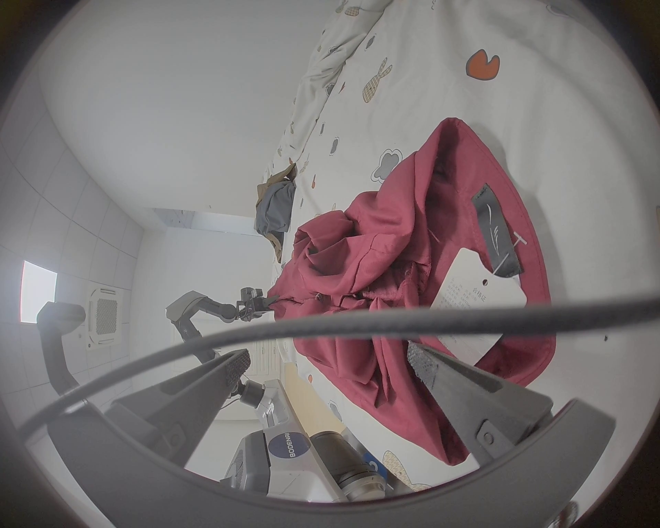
[request] From the camera, how far is pixel column 377, row 381? Tell me briefly.
[reply] Close to 135 mm.
[request] Please tell me the depth of pixel column 300, row 215 as seen from the camera. Tell me briefly.
[reply] 582 mm, roughly.
[request] Is the gap between the camera and pixel column 246, row 265 smaller than 7000 mm? (Y/N)
[reply] Y
[request] distance from camera to pixel column 337, row 168? Tell me briefly.
[reply] It's about 320 mm away.
[request] Which is further into the scene, pixel column 398, row 233 or pixel column 484, row 269? Tell me briefly.
[reply] It would be pixel column 398, row 233.
[request] Quick check: how far is pixel column 377, row 381 from pixel column 246, row 265? Tell me briefly.
[reply] Roughly 3440 mm in a straight line.
[request] 50 mm: is pixel column 443, row 122 farther than that from the camera? (Y/N)
[reply] Y
